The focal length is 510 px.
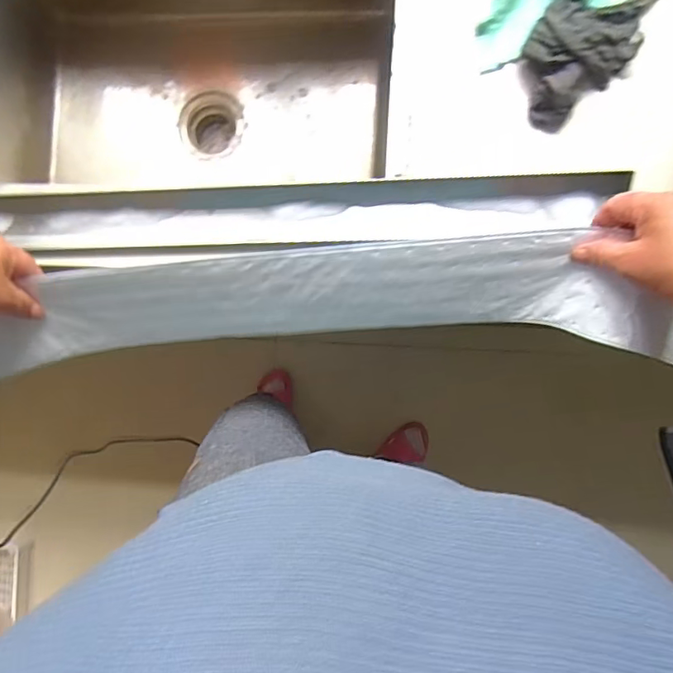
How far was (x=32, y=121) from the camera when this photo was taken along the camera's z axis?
31.78 inches

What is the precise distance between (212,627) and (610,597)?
158 millimetres

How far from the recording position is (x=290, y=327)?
0.52 meters

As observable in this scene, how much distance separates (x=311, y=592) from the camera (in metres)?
0.18

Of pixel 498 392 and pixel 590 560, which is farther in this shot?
pixel 498 392

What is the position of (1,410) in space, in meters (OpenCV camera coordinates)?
(-0.981, 0.216, 1.362)

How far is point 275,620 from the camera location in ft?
0.56

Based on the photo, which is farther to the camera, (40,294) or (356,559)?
(40,294)

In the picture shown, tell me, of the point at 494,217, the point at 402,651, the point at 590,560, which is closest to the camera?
the point at 402,651

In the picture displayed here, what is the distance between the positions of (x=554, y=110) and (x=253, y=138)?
1.500ft

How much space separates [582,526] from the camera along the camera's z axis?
0.824ft

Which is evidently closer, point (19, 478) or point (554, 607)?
point (554, 607)

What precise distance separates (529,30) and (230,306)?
465 millimetres

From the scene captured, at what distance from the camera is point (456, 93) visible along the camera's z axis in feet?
2.12

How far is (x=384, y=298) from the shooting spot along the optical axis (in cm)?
50.4

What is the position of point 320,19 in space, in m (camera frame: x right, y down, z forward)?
(-0.031, -0.488, 0.842)

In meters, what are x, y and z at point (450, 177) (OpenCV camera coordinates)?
(0.129, -0.184, 0.639)

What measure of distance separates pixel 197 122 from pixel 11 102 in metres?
0.28

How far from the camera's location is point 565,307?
518 millimetres

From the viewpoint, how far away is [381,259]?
1.551 feet

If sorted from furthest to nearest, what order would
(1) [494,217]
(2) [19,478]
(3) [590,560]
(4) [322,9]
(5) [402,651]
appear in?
1. (2) [19,478]
2. (4) [322,9]
3. (1) [494,217]
4. (3) [590,560]
5. (5) [402,651]

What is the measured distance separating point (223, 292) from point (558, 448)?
1.01 metres

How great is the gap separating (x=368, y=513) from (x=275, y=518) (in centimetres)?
4.2
